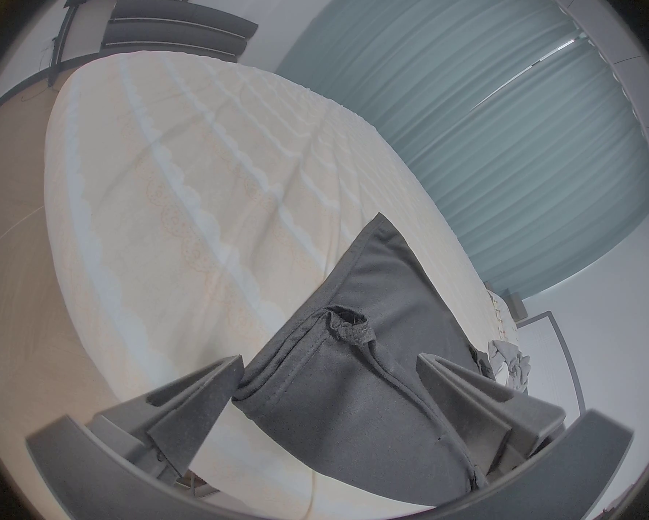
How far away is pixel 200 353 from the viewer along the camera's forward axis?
88mm

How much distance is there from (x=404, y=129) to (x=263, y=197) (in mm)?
1590

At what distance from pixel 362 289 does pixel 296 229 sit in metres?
0.091

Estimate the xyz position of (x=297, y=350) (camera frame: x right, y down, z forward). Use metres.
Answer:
(-0.018, 0.061, 0.118)

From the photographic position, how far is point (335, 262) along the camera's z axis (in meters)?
0.196

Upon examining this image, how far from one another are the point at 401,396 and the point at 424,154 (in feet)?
5.300

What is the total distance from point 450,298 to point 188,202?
1.725 feet

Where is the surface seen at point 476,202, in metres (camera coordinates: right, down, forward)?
(1.185, -0.461, 1.205)

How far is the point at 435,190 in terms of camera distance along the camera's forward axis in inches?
52.37

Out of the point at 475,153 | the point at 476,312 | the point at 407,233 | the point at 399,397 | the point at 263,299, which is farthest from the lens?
the point at 475,153

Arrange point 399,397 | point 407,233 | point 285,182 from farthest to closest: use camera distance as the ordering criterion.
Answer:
1. point 407,233
2. point 285,182
3. point 399,397

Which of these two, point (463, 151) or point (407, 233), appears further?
point (463, 151)

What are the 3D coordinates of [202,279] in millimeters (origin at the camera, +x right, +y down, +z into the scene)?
(-78, 12, 108)

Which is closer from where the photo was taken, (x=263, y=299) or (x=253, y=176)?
(x=263, y=299)

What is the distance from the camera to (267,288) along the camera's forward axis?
13.5 cm

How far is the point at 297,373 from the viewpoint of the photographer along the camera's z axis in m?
0.111

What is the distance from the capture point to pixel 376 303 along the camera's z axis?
0.651 ft

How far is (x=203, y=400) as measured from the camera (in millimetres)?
54

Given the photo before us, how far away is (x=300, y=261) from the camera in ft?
0.549

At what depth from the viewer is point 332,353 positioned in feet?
0.441

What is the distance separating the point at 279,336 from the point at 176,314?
6.6 cm

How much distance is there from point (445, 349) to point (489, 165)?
5.049 ft
